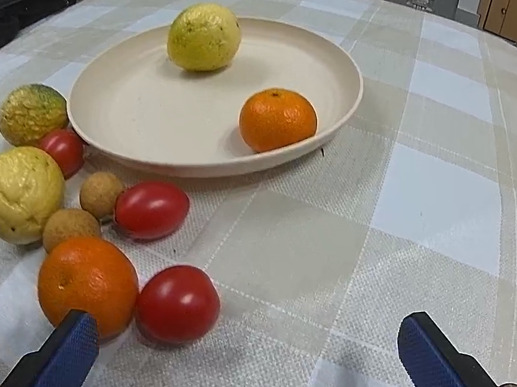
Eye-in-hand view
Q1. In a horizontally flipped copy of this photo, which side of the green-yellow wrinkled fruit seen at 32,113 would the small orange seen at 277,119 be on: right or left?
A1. Left.

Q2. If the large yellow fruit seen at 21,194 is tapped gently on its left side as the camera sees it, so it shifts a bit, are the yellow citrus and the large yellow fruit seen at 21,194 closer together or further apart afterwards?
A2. Closer together.

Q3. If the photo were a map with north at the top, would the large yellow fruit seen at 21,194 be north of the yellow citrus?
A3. No.

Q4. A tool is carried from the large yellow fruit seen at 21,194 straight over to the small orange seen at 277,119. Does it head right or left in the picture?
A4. Right.

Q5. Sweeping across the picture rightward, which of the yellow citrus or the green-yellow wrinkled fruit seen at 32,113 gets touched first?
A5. The green-yellow wrinkled fruit.

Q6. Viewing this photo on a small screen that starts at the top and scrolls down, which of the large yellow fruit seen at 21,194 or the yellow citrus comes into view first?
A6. The yellow citrus.

